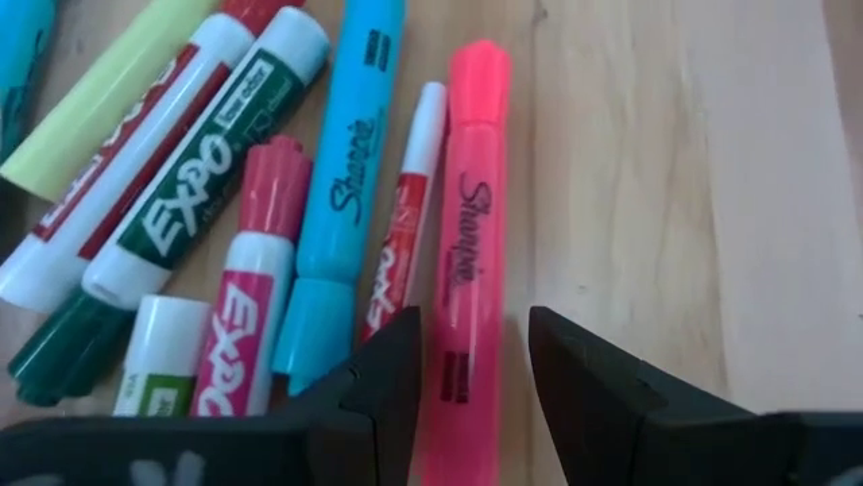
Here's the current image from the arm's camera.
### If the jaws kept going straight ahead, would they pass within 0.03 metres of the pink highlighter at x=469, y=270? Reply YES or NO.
YES

